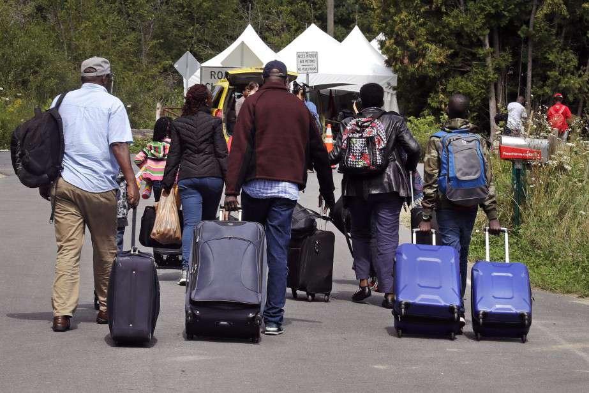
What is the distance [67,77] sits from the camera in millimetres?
67187

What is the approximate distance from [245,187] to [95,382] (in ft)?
11.1

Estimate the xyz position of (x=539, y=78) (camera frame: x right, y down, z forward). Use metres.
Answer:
(7.21, -3.45, 62.37)

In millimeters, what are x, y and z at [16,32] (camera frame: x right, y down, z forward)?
(-8727, -5156, 66687)

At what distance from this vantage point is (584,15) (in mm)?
59562

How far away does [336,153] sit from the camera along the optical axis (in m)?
17.3

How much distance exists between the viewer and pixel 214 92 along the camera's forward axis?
48500 millimetres

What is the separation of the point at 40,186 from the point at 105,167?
482 millimetres

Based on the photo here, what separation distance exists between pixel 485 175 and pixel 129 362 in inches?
171

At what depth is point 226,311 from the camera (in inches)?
544

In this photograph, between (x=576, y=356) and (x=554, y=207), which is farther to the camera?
(x=554, y=207)

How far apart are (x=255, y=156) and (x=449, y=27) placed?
47.8 m

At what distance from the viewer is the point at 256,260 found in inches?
553

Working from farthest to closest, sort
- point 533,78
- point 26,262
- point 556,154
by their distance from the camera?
1. point 533,78
2. point 556,154
3. point 26,262

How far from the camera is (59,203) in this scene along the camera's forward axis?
14547mm

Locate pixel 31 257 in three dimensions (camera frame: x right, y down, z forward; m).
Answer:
(-2.75, 0.64, 22.16)

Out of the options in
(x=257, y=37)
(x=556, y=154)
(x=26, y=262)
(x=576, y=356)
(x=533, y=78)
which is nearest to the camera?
(x=576, y=356)

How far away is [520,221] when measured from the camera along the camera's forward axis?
2561 centimetres

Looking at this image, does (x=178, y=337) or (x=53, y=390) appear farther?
(x=178, y=337)

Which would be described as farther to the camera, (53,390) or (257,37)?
(257,37)

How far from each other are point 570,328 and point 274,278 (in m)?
2.84

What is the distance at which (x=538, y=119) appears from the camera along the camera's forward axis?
28578 mm

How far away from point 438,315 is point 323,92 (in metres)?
58.3
